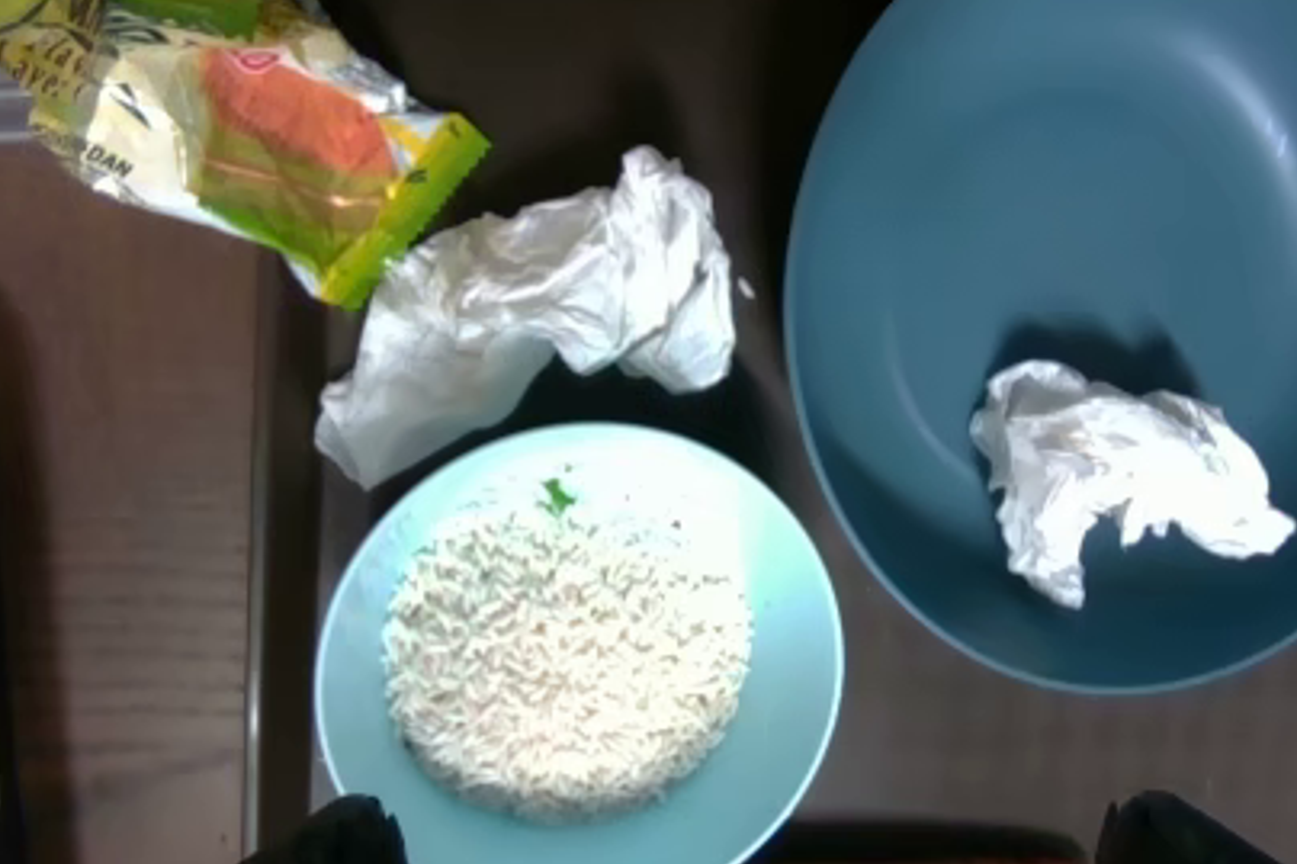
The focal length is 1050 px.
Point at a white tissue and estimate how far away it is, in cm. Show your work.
Pixel: (1099, 451)
Endpoints: (1002, 499), (1231, 433)
Span in the image = √((1231 - 1002)² + (499 - 433)²) = 238 px
Physical span ≈ 6.2 cm
Depth = focal length × physical span / span in the image = 1050 × 6.2 / 238 = 27.4 cm
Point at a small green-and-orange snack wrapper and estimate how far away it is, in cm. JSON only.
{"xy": [213, 110], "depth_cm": 20.4}
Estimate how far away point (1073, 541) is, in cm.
28.4
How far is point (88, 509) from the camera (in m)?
0.250
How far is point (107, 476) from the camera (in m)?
0.250
